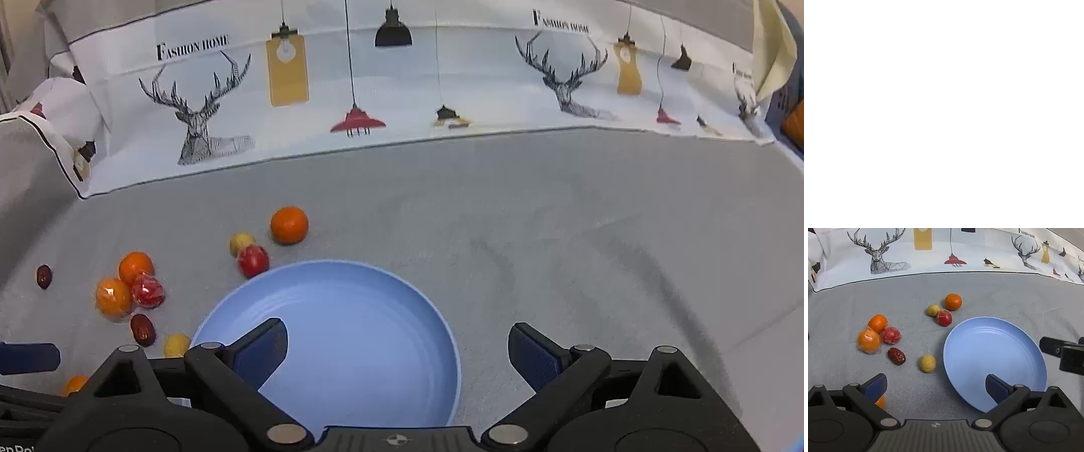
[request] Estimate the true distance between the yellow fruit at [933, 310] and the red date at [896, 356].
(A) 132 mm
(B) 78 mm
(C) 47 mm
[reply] A
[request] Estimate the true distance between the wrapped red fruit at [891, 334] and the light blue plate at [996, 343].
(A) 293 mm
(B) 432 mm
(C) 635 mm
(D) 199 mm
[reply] D
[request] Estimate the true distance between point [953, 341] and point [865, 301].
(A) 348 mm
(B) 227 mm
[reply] B
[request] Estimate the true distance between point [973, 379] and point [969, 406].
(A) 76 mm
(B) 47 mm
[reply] B
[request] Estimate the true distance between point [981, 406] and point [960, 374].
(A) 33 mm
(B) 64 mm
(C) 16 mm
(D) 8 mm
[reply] B
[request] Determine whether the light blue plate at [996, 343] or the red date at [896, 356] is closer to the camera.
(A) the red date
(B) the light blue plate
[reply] A
